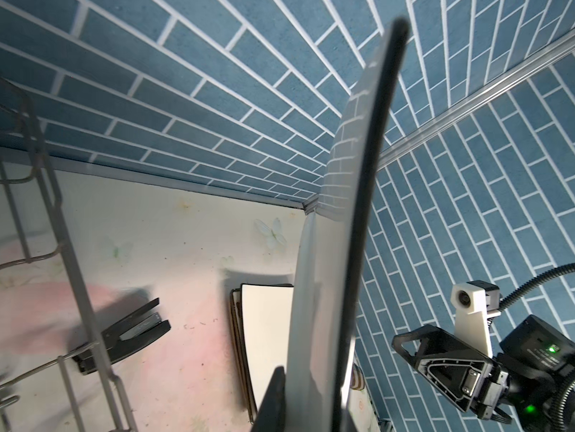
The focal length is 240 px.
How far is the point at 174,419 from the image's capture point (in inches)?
12.88

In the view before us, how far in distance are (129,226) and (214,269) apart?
6.09 inches

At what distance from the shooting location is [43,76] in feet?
0.936

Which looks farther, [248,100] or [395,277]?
[395,277]

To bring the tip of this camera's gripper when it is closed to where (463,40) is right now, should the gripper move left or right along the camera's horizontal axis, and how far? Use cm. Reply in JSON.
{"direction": "right", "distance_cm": 31.8}

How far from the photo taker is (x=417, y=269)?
69.4 centimetres

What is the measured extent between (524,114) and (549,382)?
59.3cm

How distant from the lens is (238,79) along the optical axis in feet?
1.192

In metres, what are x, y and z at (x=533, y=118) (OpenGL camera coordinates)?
(0.599, 0.220, -0.564)

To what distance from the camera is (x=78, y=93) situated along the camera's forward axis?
1.023 ft

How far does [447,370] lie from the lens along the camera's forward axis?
0.891 ft

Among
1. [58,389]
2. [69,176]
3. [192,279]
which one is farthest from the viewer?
[192,279]

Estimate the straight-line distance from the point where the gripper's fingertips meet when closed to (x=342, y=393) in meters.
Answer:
0.044

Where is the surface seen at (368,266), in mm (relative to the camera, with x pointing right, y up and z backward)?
(273, -160, -784)

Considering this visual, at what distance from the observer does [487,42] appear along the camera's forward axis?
0.469 m

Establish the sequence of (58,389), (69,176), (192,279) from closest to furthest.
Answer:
(58,389) < (69,176) < (192,279)

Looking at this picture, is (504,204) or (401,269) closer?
(504,204)

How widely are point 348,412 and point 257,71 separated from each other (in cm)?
38.8

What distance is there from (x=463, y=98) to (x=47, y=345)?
917 millimetres

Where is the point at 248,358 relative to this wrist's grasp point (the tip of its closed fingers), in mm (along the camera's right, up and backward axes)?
(-75, -182, -332)

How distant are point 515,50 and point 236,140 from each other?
2.098ft

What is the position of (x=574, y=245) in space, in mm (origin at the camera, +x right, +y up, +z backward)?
(651, -61, -502)

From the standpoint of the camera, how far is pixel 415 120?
25.75 inches

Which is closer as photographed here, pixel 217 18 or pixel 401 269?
pixel 217 18

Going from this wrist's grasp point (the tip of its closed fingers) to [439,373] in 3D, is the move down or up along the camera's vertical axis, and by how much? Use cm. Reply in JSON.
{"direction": "down", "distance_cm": 12.5}

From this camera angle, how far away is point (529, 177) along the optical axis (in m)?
0.559

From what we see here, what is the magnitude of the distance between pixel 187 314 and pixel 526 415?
489mm
